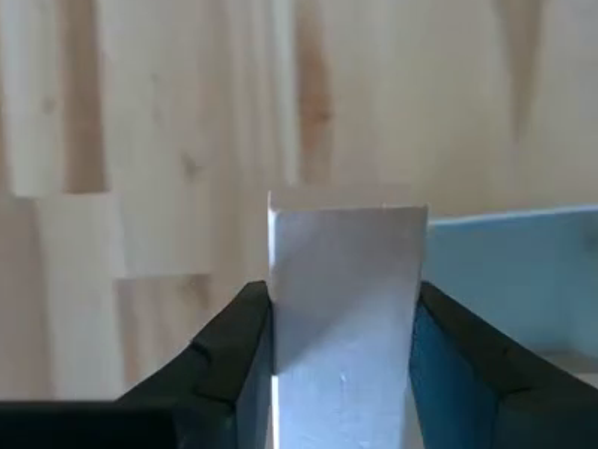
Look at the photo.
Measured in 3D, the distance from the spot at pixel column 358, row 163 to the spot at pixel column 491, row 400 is 17.4 cm.
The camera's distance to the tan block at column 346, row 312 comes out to 9.5 cm.
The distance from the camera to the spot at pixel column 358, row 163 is 23.2 cm.
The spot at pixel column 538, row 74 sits 23.5 cm from the camera.
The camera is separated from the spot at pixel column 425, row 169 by 23.5 cm.
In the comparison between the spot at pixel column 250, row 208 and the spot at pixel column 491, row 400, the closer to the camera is the spot at pixel column 491, row 400.
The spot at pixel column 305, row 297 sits 9.4 cm from the camera.
